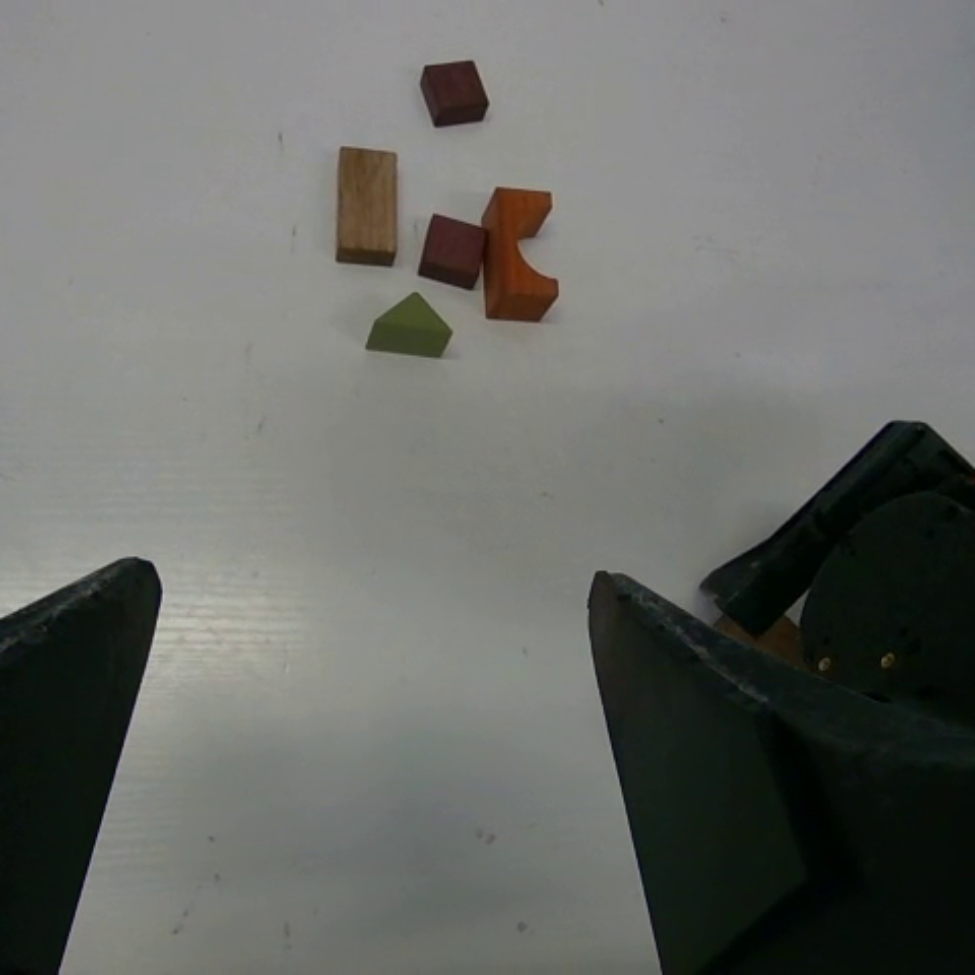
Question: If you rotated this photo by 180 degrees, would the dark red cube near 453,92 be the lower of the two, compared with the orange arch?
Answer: yes

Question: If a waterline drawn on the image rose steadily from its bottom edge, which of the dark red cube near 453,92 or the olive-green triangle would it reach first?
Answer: the olive-green triangle

